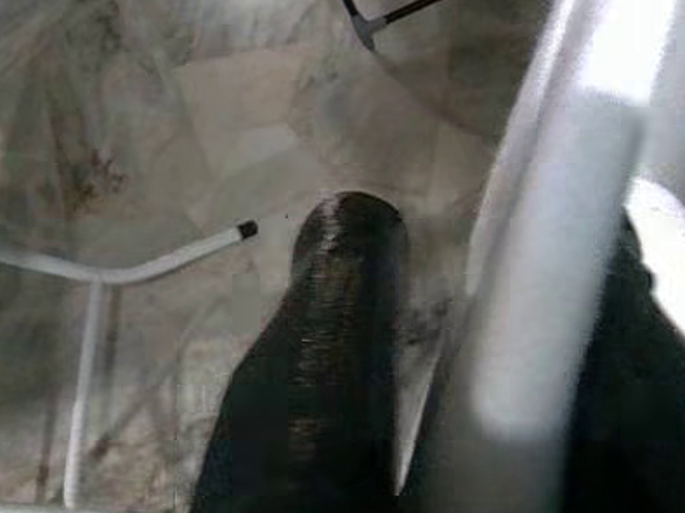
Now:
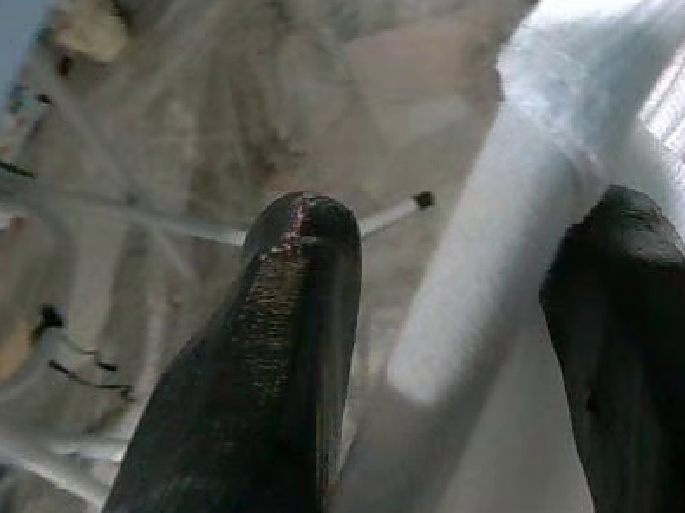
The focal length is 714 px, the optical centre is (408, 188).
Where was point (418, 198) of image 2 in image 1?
[242, 227]
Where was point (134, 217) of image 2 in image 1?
out of view
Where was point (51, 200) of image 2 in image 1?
out of view
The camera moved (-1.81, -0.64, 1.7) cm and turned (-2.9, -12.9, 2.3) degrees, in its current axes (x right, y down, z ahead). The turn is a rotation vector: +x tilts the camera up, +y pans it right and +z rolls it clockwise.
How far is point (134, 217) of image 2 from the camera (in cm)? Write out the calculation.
Same point in image 1: out of view, so can't triangulate
Estimated depth ≈ 93.4 cm
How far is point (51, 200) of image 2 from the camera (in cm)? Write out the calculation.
Same point in image 1: out of view, so can't triangulate
Estimated depth ≈ 88.7 cm
